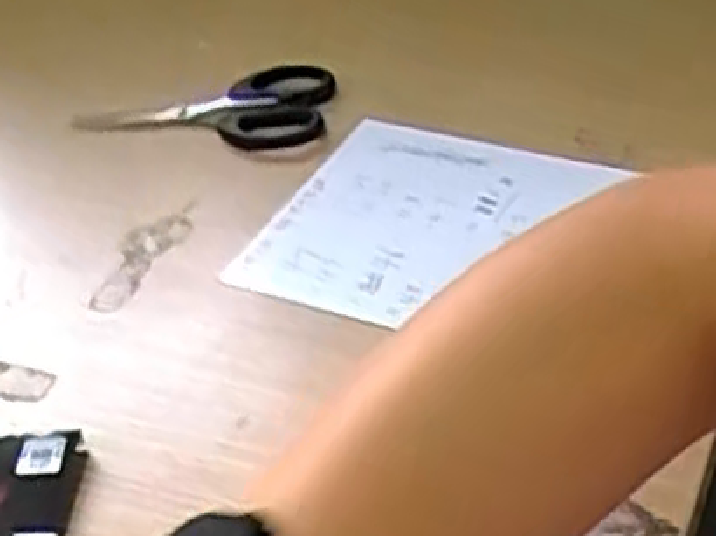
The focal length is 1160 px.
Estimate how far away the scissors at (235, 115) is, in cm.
58.2
